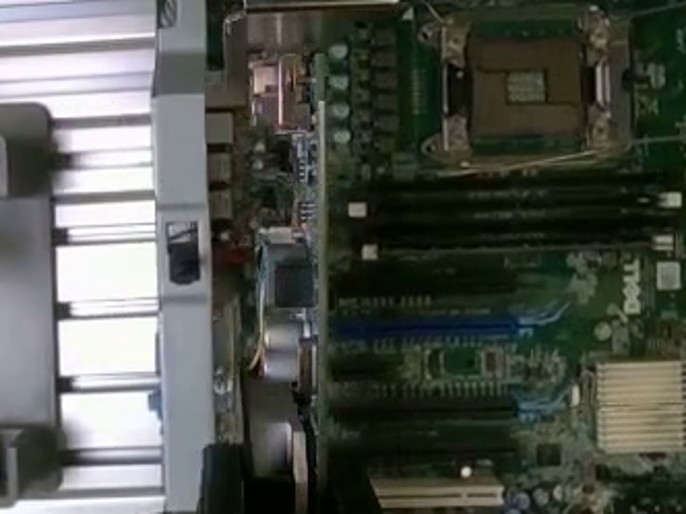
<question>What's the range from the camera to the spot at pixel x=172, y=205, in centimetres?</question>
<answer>25.0 cm</answer>
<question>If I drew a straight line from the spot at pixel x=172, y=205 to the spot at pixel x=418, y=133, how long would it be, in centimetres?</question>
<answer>18.7 cm</answer>
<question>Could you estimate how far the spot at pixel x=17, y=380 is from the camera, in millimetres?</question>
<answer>412 mm</answer>
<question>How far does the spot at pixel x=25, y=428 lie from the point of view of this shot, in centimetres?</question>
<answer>41.3 cm</answer>
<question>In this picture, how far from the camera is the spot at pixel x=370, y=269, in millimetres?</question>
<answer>410 mm</answer>
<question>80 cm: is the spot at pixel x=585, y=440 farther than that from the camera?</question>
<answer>no</answer>
